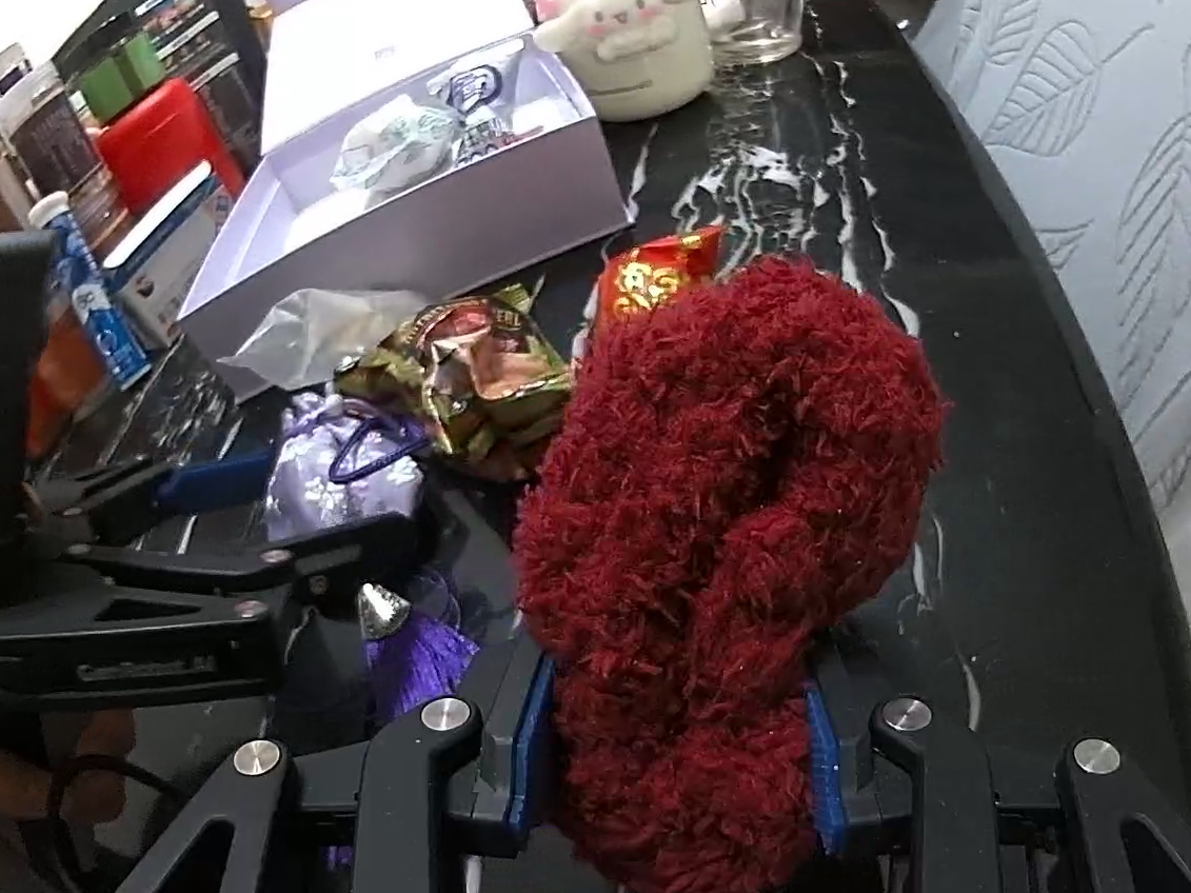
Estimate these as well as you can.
Q: Comparing closeness to the camera, which of these claims is a mistake: the dark red fuzzy scrunchie is nearer or the plush-covered kettle is nearer?
A: The plush-covered kettle is nearer.
Q: If the camera moved only as far as the plush-covered kettle is away, would it still fall short of the dark red fuzzy scrunchie?
A: No.
